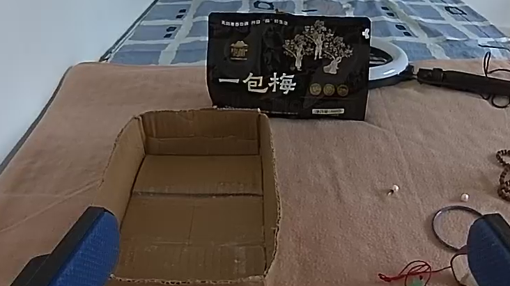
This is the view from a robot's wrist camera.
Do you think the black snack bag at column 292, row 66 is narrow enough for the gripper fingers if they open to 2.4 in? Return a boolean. False
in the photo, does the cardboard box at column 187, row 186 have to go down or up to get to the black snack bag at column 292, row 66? Up.
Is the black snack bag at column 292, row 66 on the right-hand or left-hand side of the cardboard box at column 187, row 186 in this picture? Right.
